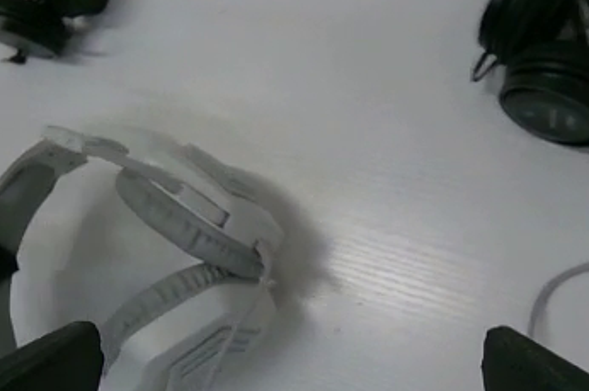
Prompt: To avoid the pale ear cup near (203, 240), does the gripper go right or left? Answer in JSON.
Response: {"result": "right"}

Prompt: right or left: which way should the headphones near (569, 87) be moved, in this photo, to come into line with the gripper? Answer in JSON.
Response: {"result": "left"}

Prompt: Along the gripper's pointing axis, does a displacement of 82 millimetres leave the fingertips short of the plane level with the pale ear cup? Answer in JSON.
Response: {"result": true}

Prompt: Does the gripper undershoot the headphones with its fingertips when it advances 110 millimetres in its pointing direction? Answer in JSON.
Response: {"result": true}

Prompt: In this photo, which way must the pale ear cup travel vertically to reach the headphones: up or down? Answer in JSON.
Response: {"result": "up"}

